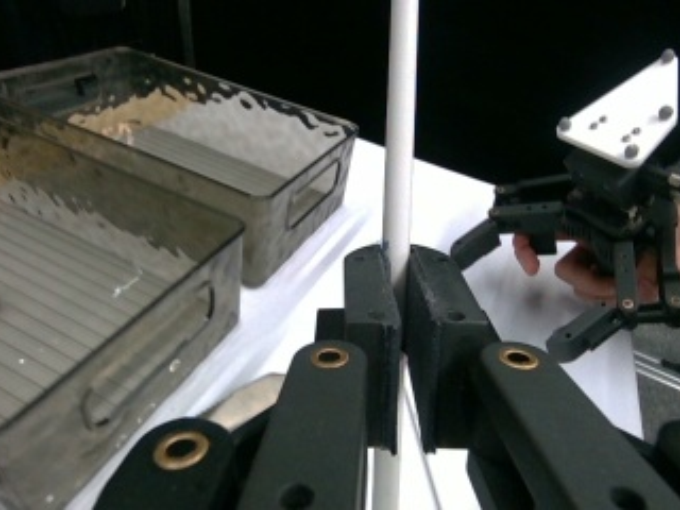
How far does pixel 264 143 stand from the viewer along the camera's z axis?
44.6cm

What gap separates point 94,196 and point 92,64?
19.8 centimetres

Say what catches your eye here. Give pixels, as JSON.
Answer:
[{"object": "thin white plastic chopstick", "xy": [398, 128]}]

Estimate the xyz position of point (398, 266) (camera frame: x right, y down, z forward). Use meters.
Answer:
(0.014, 0.003, 0.107)

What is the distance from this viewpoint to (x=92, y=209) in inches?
12.56

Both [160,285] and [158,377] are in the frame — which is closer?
[158,377]

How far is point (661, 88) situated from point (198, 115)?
1.277ft

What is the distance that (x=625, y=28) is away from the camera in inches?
29.91

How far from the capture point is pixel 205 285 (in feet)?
0.796

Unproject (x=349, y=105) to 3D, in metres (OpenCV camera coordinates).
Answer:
(0.024, -0.360, 1.109)

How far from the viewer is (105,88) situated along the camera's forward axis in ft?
1.495

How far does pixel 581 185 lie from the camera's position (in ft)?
0.896

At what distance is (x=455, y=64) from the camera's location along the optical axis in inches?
36.73

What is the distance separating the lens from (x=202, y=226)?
0.913 feet

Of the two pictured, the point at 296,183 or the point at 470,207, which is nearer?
the point at 296,183

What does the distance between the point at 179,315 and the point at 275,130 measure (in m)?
0.250

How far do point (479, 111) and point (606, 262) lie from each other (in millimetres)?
745

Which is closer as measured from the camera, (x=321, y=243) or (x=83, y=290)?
(x=83, y=290)
